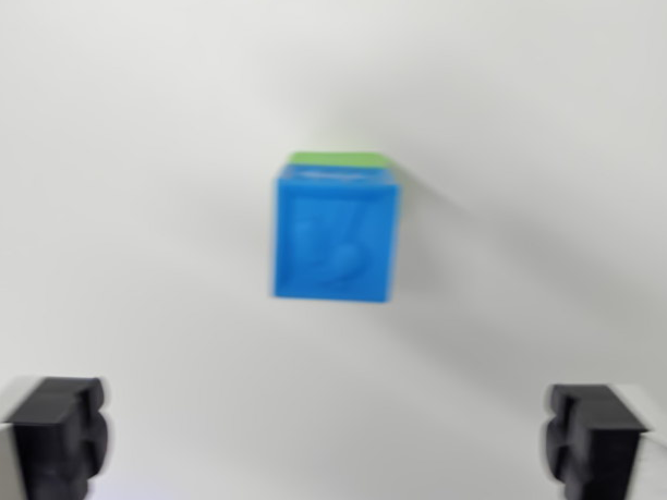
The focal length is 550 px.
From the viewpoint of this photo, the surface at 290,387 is 37.6 cm away.
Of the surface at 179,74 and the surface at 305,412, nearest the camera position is the surface at 179,74.
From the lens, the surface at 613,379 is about 37.1 cm away.
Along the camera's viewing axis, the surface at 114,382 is 37.6 cm out.
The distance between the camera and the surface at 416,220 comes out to 34.2 cm.
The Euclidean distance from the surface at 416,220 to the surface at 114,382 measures 22.9 cm.
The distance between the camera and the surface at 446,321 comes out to 36.1 cm.
